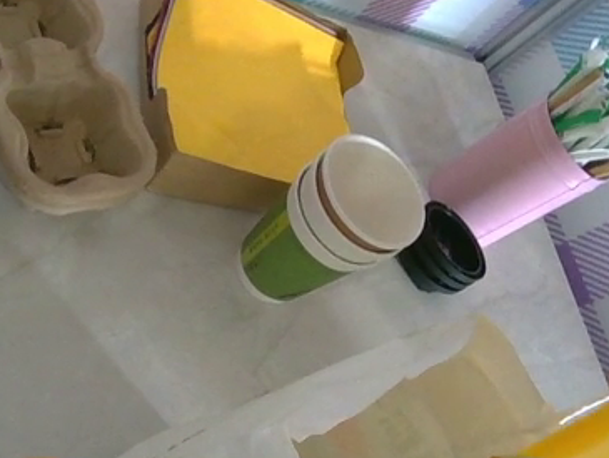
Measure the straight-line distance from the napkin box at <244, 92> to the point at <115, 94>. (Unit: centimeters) 13.6 cm
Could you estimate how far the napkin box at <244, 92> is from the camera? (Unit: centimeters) 57.2 cm
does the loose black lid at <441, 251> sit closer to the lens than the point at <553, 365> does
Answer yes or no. Yes
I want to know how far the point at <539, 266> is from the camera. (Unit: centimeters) 80.6 cm
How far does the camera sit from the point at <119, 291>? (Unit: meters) 0.466 m
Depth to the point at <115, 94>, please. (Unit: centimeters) 46.6 cm
